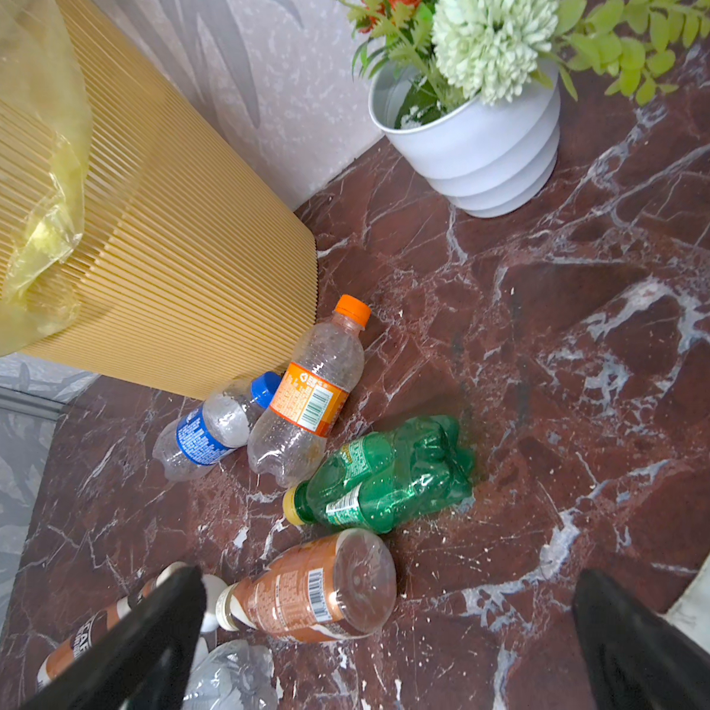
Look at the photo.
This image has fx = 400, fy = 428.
Sliding the brown bottle at (325,593) over to the green bottle at (396,474) would move it in the image in this vertical direction: up.
With respect to the fingertips, the green bottle at (396,474) shows up on the right side of the frame.
On the horizontal axis of the image, the brown bottle at (325,593) is positioned relative to the gripper on the left.
